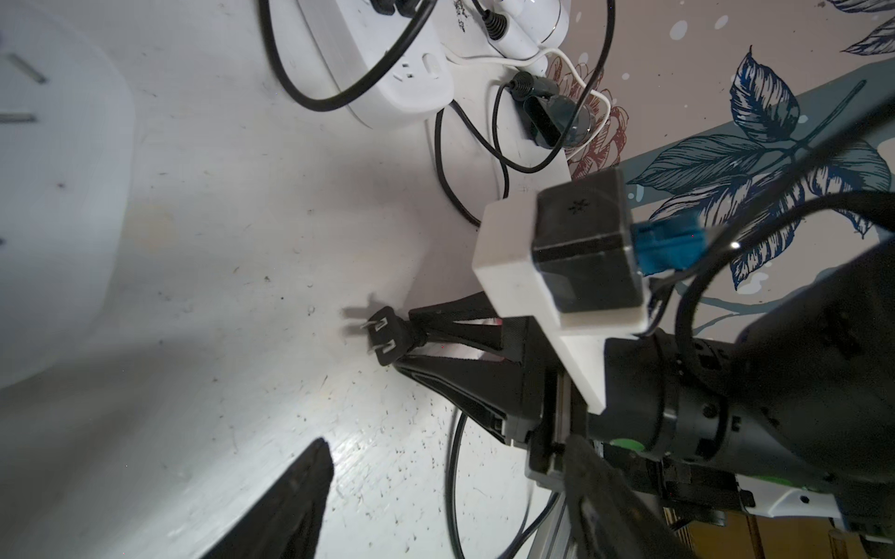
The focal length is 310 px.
Question: In the left-right direction, how far is the white power strip from the fingers?
Answer: The left-right offset of the white power strip with respect to the end effector is 5.0cm to the left.

Question: What is the distance between the camera and the white power strip?
Answer: As far as I can tell, the white power strip is 17.4cm from the camera.

